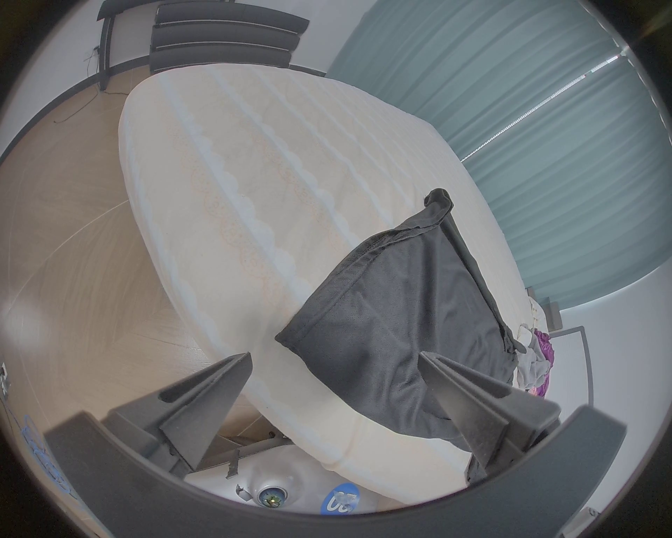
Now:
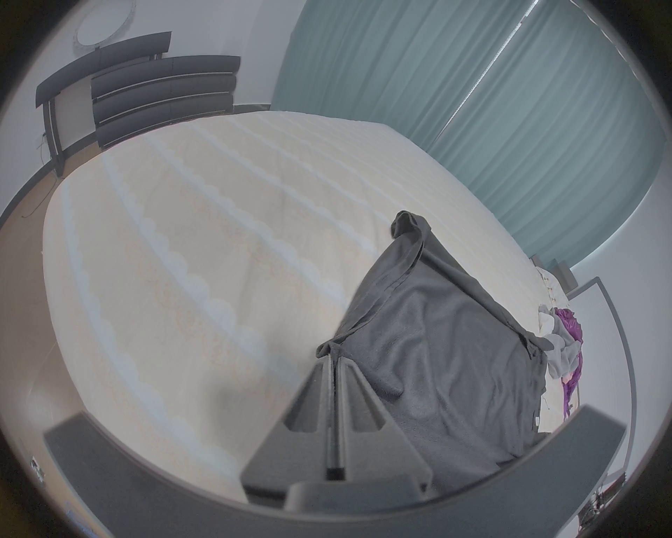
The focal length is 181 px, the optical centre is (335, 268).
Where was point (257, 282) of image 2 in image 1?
[346, 191]
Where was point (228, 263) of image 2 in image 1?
[328, 174]
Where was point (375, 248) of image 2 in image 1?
[414, 206]
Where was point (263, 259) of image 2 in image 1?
[349, 180]
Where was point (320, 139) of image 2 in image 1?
[380, 119]
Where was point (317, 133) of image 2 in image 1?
[378, 113]
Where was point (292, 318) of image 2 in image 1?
[364, 220]
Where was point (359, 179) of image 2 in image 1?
[407, 160]
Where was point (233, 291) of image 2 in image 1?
[332, 190]
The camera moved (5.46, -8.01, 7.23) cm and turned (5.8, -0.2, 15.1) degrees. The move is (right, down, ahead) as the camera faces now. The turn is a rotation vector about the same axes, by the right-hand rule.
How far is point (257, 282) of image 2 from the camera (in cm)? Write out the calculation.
In image 1: (346, 191)
Lens distortion: small
Corrected for the turn = (346, 191) rotated by (-5.8, 0.2, -15.1) degrees = (329, 211)
Shift in x = 329 - 257 = 72 px
Pixels from centre = 329 - 335 = -6 px
Depth = (focal length * move right - pixels from centre * move ahead) / shift = (181 * 5.46 - (-6) * 7.23) / 72 = (988.26 - (-43.38)) / 72 = 1031.64 / 72 = 14.3 cm
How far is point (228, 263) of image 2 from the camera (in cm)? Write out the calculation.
In image 1: (328, 174)
Lens distortion: too large to triangulate
Depth by eye ≈ 13.5 cm
